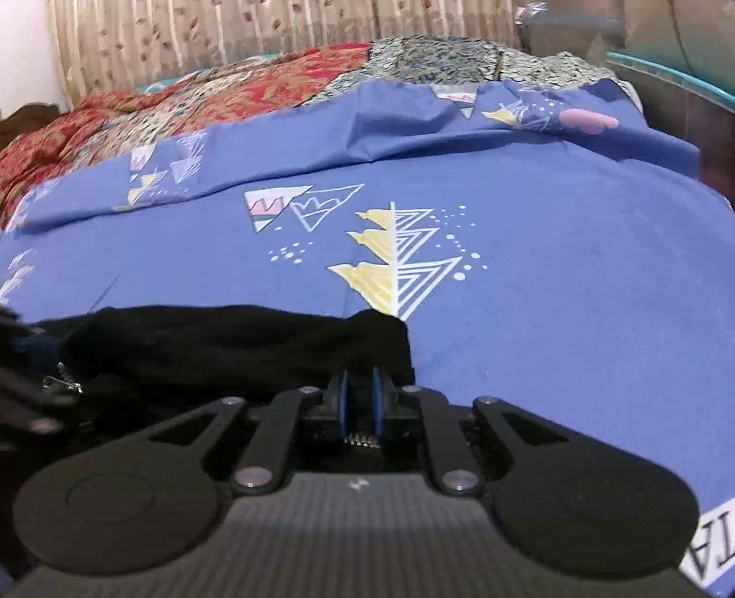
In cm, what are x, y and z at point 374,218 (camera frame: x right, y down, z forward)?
(0.6, -6.7, 28.8)

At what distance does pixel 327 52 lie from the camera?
27.53 inches

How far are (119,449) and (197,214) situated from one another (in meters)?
0.373

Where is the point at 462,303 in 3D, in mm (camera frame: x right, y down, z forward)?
(54, 3, 195)

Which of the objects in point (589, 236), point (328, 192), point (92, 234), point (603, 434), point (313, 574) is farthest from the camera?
point (92, 234)

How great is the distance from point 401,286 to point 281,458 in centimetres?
16.2

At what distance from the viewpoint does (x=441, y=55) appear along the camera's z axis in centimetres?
58.4

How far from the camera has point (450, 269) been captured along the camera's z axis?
0.220 m

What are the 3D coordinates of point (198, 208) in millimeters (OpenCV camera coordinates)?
(-207, -111, 385)

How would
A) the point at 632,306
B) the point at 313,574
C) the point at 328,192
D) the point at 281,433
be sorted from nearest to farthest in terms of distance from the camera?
the point at 313,574, the point at 281,433, the point at 632,306, the point at 328,192

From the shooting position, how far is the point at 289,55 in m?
0.764

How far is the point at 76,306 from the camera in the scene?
10.59 inches

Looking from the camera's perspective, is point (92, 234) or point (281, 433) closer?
point (281, 433)

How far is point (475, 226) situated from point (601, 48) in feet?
2.334

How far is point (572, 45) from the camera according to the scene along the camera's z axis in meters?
0.616

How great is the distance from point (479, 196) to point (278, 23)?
1193mm

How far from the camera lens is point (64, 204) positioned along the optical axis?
1.649ft

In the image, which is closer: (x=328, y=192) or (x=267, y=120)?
(x=328, y=192)

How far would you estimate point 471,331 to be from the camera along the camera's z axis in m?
0.179

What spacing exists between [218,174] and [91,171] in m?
0.401

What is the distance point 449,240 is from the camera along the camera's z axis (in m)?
0.246

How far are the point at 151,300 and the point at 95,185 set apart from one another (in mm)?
485

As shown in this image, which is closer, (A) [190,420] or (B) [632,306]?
(A) [190,420]
